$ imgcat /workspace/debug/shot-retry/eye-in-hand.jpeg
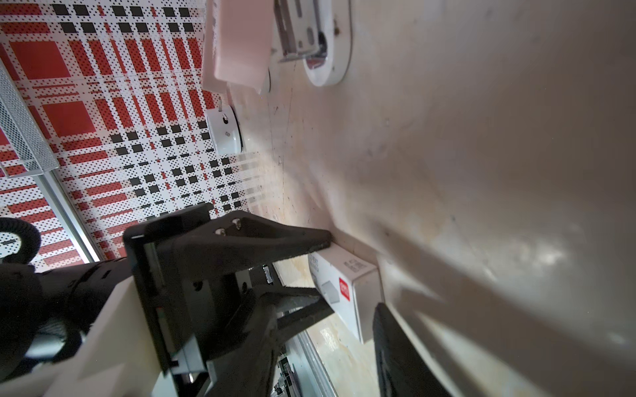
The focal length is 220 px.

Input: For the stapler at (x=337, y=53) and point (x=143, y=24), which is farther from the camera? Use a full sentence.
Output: Looking at the stapler at (x=337, y=53) and point (x=143, y=24), the one further back is point (x=143, y=24).
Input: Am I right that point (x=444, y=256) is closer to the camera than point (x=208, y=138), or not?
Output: yes
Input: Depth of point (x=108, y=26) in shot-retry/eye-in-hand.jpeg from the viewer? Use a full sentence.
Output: The distance between the lens and point (x=108, y=26) in shot-retry/eye-in-hand.jpeg is 519 mm.
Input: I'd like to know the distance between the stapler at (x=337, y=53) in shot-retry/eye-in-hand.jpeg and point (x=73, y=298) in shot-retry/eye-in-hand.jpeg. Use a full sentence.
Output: The distance separating the stapler at (x=337, y=53) in shot-retry/eye-in-hand.jpeg and point (x=73, y=298) in shot-retry/eye-in-hand.jpeg is roughly 193 mm.
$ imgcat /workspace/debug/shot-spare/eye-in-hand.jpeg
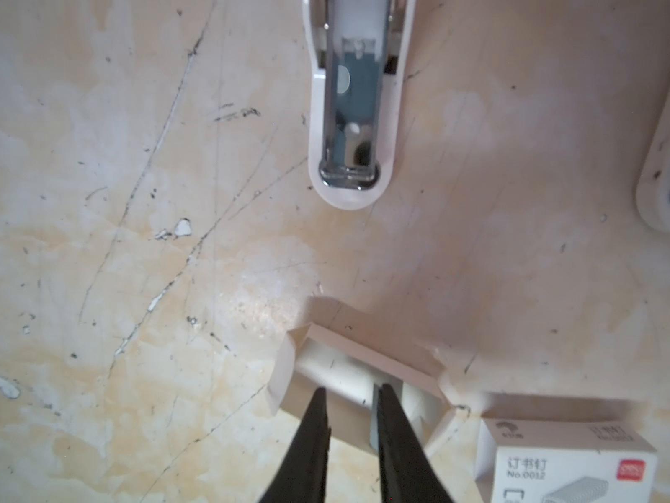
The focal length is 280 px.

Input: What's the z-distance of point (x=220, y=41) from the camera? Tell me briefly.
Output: From the lens, point (x=220, y=41) is about 94 mm away.
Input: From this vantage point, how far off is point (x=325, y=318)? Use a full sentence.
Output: Relative to the camera, point (x=325, y=318) sits at a depth of 111 mm.
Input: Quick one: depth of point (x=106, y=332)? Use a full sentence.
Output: In this image, the depth of point (x=106, y=332) is roughly 126 mm.
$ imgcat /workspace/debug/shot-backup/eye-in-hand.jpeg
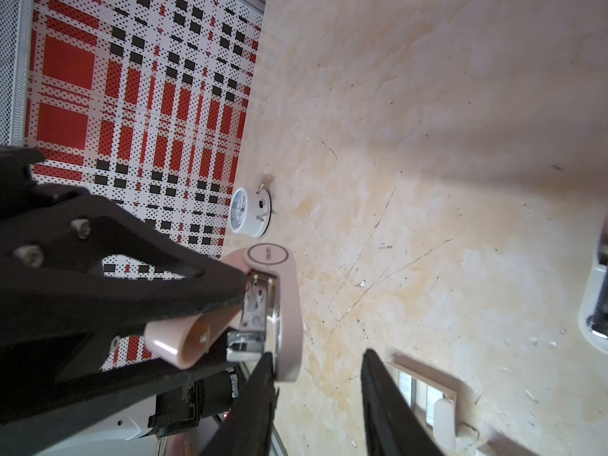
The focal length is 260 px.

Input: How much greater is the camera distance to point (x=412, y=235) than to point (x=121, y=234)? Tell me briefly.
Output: Depth-wise, point (x=412, y=235) exceeds point (x=121, y=234) by 107 mm.
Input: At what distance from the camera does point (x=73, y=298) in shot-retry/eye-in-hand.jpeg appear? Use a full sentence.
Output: Point (x=73, y=298) in shot-retry/eye-in-hand.jpeg has a depth from the camera of 131 mm.
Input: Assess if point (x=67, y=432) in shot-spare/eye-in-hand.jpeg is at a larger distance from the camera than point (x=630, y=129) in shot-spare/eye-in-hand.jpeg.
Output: yes
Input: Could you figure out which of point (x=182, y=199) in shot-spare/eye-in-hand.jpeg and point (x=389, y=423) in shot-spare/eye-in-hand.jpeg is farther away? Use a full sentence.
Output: Of point (x=182, y=199) in shot-spare/eye-in-hand.jpeg and point (x=389, y=423) in shot-spare/eye-in-hand.jpeg, the more distant from the viewpoint is point (x=182, y=199) in shot-spare/eye-in-hand.jpeg.
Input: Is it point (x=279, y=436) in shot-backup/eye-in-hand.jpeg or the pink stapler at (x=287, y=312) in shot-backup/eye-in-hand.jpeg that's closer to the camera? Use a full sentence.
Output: Comparing point (x=279, y=436) in shot-backup/eye-in-hand.jpeg with the pink stapler at (x=287, y=312) in shot-backup/eye-in-hand.jpeg, the nearer to the camera is the pink stapler at (x=287, y=312) in shot-backup/eye-in-hand.jpeg.
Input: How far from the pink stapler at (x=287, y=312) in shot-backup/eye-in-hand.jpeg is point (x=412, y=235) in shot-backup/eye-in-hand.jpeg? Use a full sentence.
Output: A straight line from point (x=412, y=235) in shot-backup/eye-in-hand.jpeg to the pink stapler at (x=287, y=312) in shot-backup/eye-in-hand.jpeg would be 158 mm long.
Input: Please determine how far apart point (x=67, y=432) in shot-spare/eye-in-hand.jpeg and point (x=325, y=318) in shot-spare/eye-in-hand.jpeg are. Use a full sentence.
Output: The 3D distance between point (x=67, y=432) in shot-spare/eye-in-hand.jpeg and point (x=325, y=318) in shot-spare/eye-in-hand.jpeg comes to 138 mm.
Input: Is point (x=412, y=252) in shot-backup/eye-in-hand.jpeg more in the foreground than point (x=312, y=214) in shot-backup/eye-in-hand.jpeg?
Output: yes
